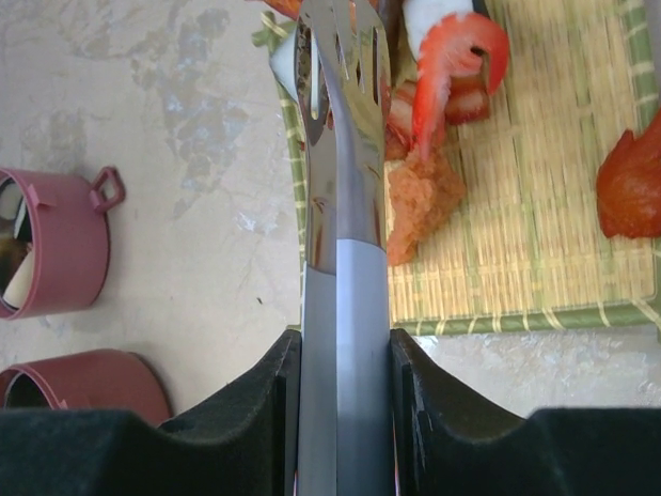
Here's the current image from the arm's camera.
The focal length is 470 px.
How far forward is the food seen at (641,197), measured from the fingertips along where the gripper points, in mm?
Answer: 73
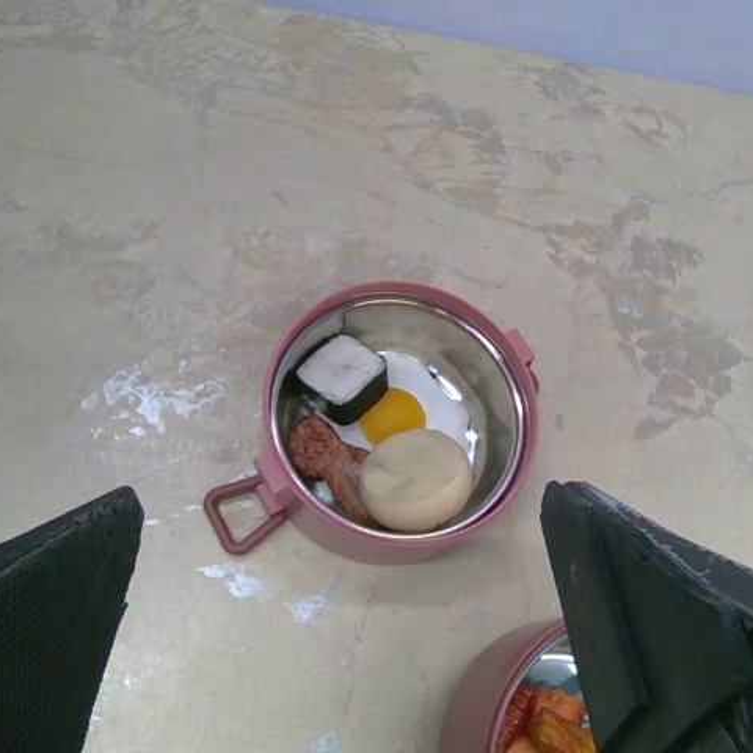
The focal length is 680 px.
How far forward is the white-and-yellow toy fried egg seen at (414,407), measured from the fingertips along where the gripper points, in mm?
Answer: 177
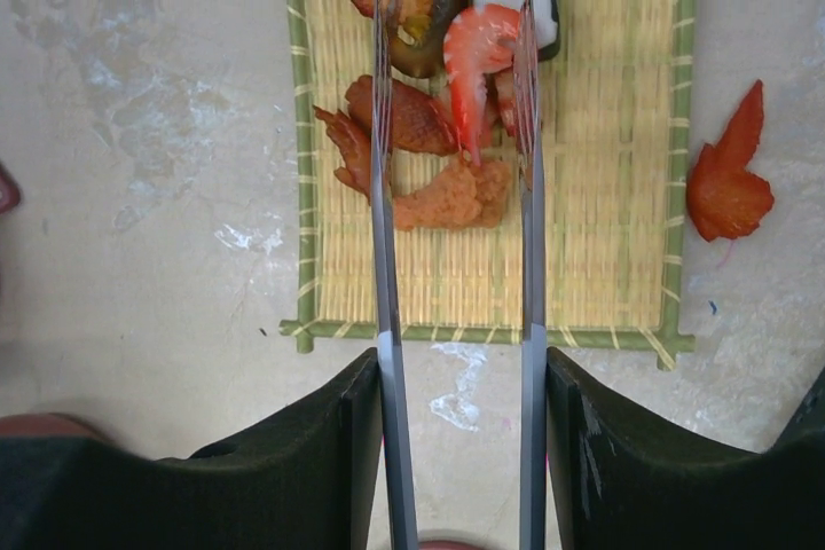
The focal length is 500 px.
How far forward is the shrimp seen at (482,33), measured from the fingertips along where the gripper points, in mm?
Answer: 166
